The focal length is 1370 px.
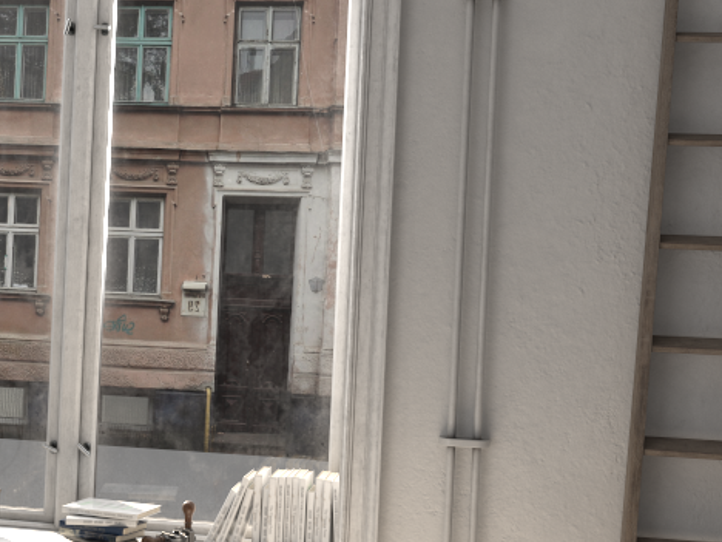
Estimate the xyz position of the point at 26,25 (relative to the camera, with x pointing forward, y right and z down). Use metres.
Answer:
(4.23, -1.05, -0.77)

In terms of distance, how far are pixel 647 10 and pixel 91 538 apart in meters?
2.13

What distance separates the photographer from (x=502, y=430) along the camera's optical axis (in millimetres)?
3585

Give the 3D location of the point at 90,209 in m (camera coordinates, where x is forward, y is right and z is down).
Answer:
(4.19, -0.84, -0.19)

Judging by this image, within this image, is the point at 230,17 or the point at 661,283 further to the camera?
the point at 230,17

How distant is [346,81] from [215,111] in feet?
1.36

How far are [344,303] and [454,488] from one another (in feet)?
2.49

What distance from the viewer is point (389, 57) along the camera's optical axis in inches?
141

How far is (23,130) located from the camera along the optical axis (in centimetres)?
423

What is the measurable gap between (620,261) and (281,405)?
3.81 feet

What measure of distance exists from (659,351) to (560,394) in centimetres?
28

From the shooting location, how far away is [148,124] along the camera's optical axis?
4.19m

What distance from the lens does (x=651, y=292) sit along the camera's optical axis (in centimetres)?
345

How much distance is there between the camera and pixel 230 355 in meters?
4.17

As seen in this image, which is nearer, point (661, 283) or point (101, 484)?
point (661, 283)

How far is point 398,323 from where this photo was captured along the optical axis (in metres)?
3.61

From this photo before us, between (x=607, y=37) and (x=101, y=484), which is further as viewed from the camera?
(x=101, y=484)

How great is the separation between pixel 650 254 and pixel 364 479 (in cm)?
93

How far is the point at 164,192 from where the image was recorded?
4.19m

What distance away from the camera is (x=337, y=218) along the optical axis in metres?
4.14

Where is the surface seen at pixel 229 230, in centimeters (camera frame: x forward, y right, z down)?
(417, -40, -12)
